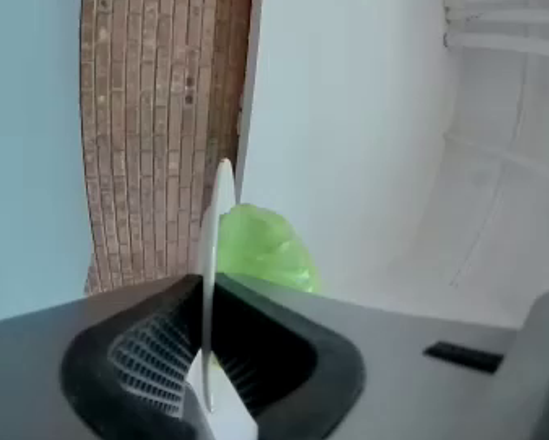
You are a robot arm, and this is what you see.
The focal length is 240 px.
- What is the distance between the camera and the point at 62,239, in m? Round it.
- The distance from the camera to the point at 62,239 is 0.57 m.
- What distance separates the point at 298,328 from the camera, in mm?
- The point at 298,328 appears at a camera distance of 76 mm.
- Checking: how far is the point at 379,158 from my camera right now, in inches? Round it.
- Relative to the camera, the point at 379,158 sits at a depth of 53 in.
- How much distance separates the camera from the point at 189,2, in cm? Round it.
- The point at 189,2 appears at a camera distance of 63 cm.
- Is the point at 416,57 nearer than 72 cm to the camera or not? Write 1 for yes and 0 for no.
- 0
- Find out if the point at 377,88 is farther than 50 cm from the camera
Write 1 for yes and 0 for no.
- 1
